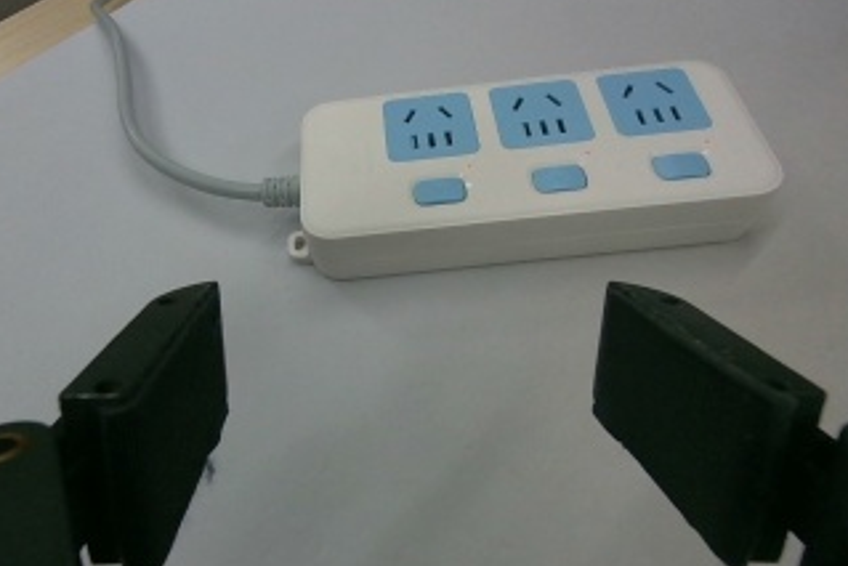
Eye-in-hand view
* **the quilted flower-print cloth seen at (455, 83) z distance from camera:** no quilted flower-print cloth in this image
* **length (the strip seen at (540, 166)):** 168mm
